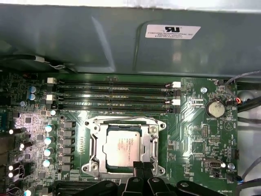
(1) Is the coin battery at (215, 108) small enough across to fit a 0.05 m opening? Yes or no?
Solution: yes
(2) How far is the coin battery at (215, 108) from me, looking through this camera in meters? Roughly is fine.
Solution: 0.20 m.
